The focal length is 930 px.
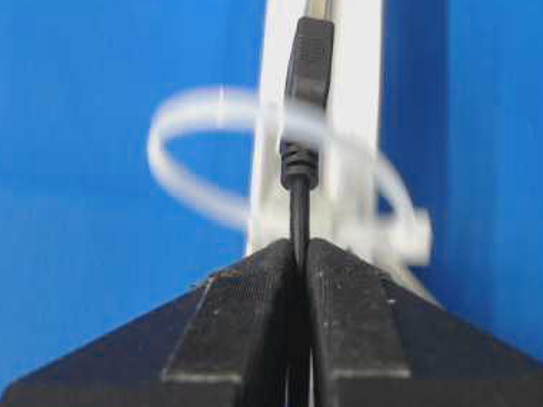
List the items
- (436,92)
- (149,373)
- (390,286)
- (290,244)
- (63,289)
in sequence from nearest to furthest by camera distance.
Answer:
(149,373)
(390,286)
(290,244)
(63,289)
(436,92)

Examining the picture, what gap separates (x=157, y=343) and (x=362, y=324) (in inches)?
0.97

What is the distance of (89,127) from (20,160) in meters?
0.020

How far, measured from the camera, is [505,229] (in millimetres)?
243

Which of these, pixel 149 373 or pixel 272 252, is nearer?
pixel 149 373

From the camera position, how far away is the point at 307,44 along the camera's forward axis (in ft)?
0.513

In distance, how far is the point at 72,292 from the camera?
0.231 m

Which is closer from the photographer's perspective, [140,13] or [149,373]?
[149,373]

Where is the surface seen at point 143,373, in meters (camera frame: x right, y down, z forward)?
(-0.013, 0.017, 0.094)

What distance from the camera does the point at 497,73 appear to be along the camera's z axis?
26.4 cm

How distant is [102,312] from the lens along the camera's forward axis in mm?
229

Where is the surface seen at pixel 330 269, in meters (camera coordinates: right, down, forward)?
(0.008, 0.009, 0.131)

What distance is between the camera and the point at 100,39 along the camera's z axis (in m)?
0.263

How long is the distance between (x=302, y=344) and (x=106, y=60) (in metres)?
0.151

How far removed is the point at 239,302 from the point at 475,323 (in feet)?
0.420

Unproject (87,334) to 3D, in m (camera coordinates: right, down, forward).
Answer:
(-0.045, 0.032, 0.226)

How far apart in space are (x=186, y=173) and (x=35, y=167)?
0.039 metres

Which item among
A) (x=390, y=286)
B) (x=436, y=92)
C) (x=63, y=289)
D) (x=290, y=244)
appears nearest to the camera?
(x=390, y=286)

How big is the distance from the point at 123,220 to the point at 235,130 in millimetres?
39

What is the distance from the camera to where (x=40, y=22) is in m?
0.265

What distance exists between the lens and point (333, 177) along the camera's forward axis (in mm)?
213

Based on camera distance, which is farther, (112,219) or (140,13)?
(140,13)

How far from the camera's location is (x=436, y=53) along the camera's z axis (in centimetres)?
26.6
